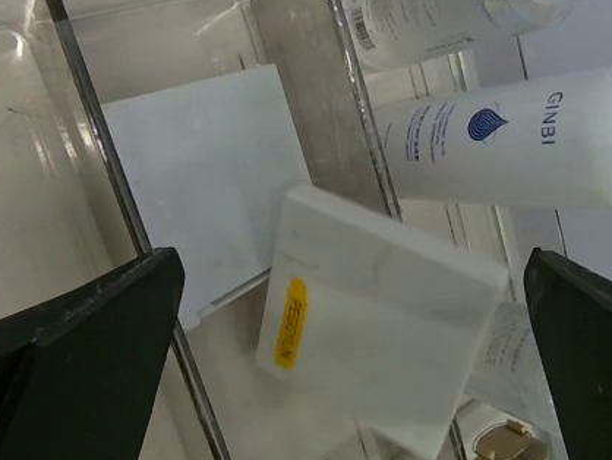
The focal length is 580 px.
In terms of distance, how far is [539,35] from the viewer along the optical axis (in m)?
0.290

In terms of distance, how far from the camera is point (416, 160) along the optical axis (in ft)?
0.699

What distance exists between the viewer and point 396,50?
0.220 meters

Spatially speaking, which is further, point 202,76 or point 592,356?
point 202,76

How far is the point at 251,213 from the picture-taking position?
207 mm

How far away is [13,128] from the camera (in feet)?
0.622

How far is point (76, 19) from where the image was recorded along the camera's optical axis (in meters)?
0.194

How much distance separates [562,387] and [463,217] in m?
0.170

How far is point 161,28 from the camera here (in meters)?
0.208

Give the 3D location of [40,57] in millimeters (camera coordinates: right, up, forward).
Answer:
(-86, 56, 190)

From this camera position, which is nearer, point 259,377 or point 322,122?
point 322,122

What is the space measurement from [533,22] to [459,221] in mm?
127

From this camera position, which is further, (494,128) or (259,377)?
(259,377)

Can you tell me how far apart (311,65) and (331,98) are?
0.015 meters

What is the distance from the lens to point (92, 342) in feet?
0.350

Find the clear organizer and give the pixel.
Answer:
[325, 22]

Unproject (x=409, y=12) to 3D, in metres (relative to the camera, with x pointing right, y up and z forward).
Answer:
(0.037, 0.078, 0.199)

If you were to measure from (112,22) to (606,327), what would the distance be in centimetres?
18.0
